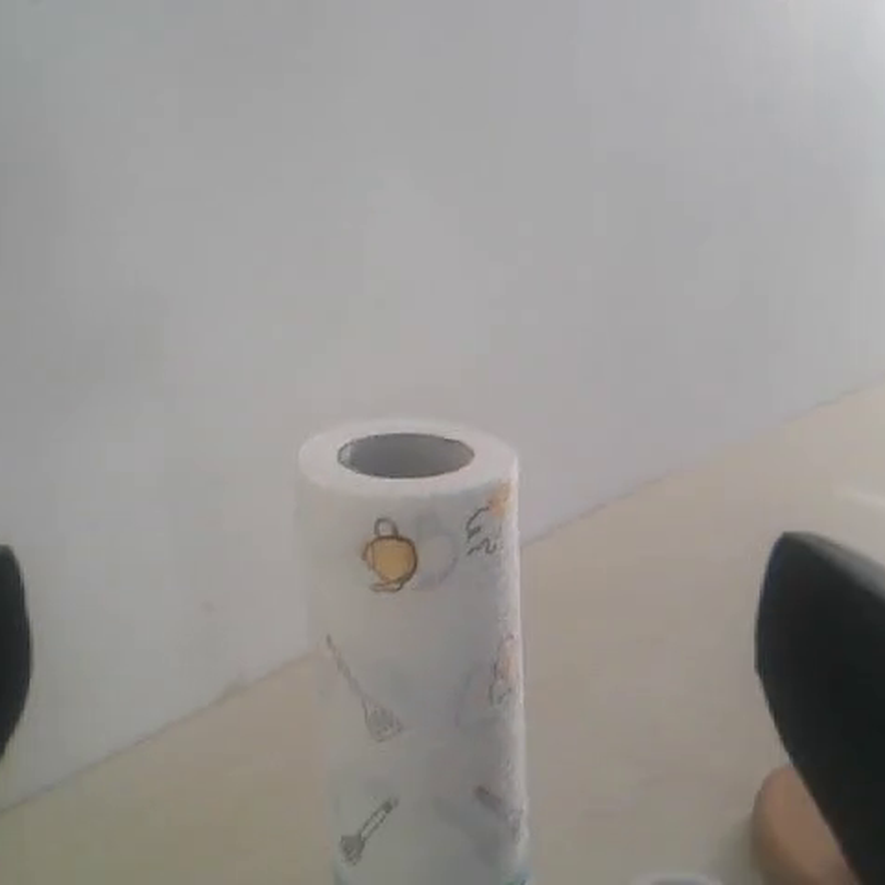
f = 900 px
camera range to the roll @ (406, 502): 0.29 meters.
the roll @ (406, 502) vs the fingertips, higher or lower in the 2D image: Higher.
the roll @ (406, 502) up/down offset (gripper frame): 0.06 meters down.
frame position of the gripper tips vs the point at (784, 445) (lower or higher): Lower.
